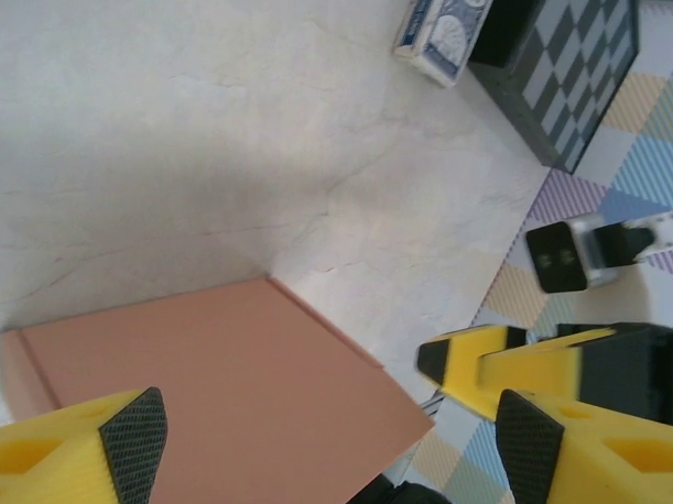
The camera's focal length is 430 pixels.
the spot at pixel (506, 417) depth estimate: 9.0 centimetres
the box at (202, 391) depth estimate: 18.6 centimetres
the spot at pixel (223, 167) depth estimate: 22.9 centimetres
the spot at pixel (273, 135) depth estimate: 24.5 centimetres
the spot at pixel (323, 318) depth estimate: 26.6 centimetres
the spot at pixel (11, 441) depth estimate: 6.7 centimetres
